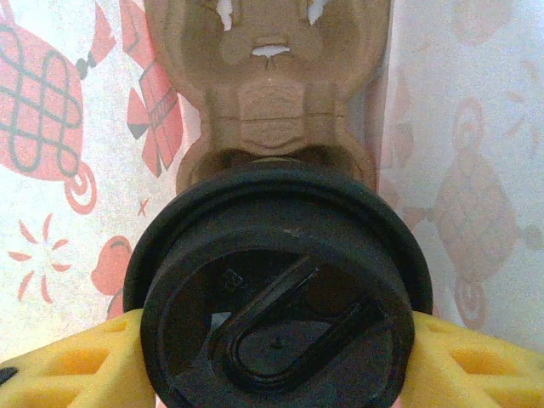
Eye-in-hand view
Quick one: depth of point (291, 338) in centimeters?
8.3
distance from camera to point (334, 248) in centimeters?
6.9
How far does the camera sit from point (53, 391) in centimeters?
5.7
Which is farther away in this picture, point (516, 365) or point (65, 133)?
point (65, 133)
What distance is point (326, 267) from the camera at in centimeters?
7.5
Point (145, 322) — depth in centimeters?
7.6
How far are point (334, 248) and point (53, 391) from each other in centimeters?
5.7
